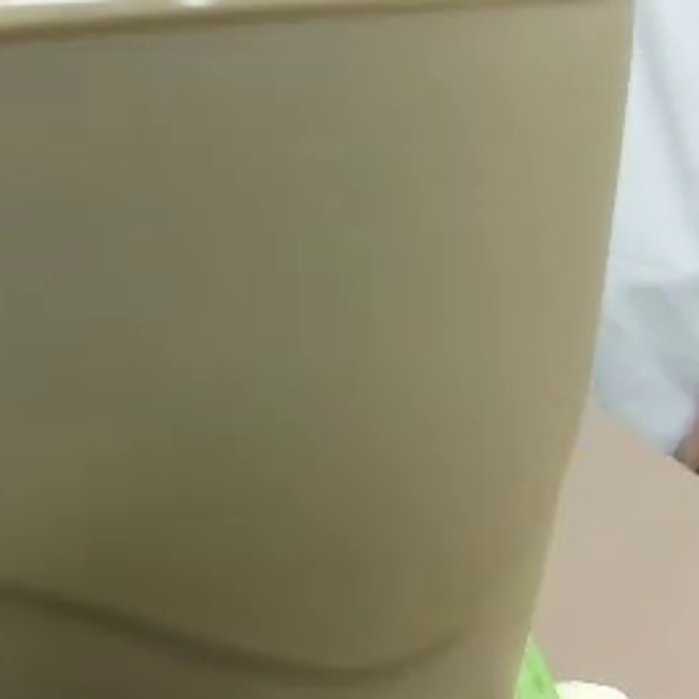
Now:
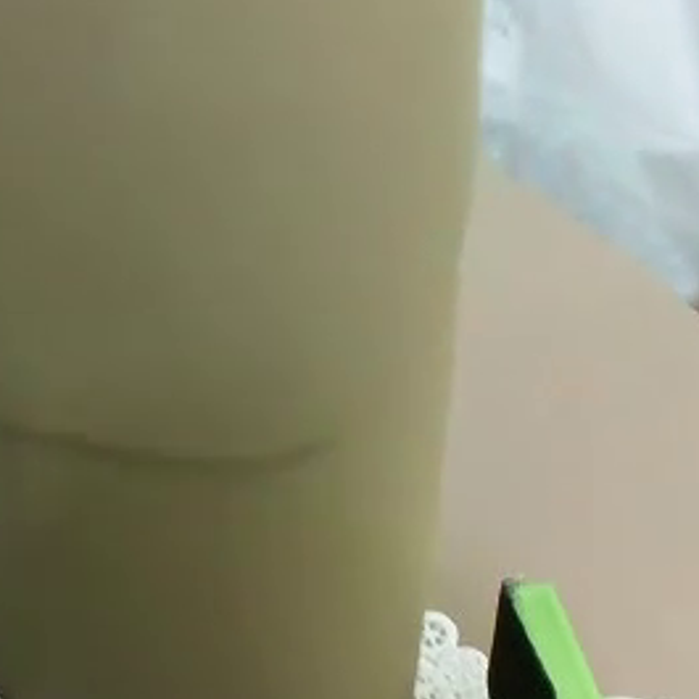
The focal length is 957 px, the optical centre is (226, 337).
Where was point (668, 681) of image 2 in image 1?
out of view
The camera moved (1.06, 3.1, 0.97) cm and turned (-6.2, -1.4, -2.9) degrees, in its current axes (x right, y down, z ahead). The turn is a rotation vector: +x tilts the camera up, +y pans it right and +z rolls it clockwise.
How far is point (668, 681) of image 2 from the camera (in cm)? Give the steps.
Match in image 1: out of view, so can't triangulate
Estimated depth ≈ 16.4 cm
